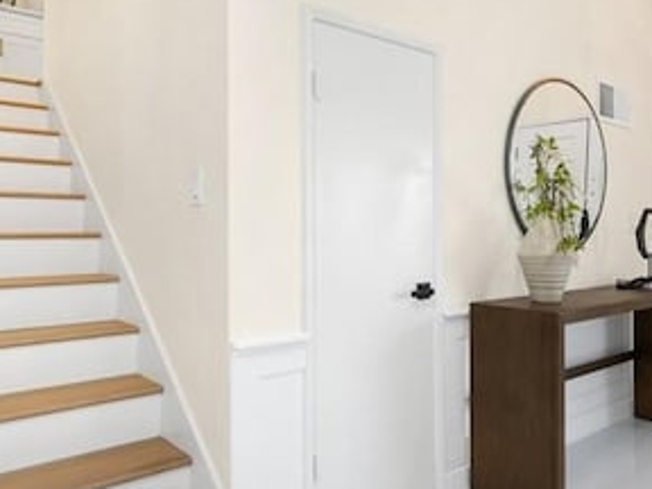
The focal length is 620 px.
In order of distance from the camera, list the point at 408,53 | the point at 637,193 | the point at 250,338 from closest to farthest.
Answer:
the point at 250,338 → the point at 408,53 → the point at 637,193

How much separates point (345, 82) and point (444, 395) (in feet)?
4.66

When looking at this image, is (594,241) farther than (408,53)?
Yes

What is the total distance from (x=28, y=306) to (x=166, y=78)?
1.06 meters

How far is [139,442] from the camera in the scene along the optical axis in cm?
234

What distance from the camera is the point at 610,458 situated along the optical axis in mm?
3179

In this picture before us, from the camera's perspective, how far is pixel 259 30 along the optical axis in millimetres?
2132

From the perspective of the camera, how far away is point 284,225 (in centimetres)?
221

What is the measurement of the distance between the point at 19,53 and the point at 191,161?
3.49 meters

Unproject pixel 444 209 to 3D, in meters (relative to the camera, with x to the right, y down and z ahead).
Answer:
(0.55, -0.16, 2.76)

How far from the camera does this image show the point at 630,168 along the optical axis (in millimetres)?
3894

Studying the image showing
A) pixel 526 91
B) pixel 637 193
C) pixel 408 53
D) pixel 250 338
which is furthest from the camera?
pixel 637 193

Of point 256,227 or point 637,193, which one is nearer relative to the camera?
point 256,227

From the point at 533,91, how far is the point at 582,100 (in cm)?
54

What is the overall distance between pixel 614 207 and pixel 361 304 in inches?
86.7

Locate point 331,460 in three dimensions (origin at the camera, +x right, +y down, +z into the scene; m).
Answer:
(0.03, 0.81, 2.35)

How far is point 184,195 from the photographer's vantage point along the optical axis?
233 cm

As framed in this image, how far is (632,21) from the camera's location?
154 inches

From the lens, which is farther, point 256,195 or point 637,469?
point 637,469

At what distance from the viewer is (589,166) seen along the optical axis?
3.51 m

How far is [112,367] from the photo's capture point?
2.52 m

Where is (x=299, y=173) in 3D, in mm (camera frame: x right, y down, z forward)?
(-84, -260, 2249)

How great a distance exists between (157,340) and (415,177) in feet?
4.03
